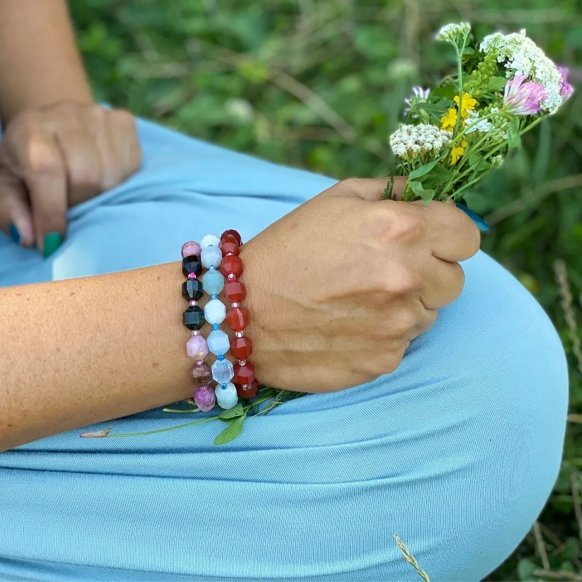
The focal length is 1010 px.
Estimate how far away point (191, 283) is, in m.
0.40
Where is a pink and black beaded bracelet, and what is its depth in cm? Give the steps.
Location: (195, 325)
Edges: (188, 241), (204, 410)
Span in pixels = sqrt((204 - 188)^2 + (410 - 241)^2) = 170 px
Actual span: about 6.8 cm
Depth = focal length * actual span / span in pixels = 1010 * 6.8 / 170 = 40.4 cm
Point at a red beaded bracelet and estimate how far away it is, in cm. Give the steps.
Location: (237, 314)
Edges: (228, 231), (247, 397)
Span in pixels = sqrt((247 - 228)^2 + (397 - 231)^2) = 167 px
Actual span: about 6.7 cm
Depth = focal length * actual span / span in pixels = 1010 * 6.7 / 167 = 40.5 cm
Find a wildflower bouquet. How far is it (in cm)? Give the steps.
Location: (475, 113)
Edges: (389, 197), (538, 46)
Span in pixels = sqrt((538 - 389)^2 + (197 - 46)^2) = 212 px
Actual span: about 8.0 cm
Depth = focal length * actual span / span in pixels = 1010 * 8.0 / 212 = 38.1 cm
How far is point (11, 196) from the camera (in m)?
0.50
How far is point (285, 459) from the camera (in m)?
0.42
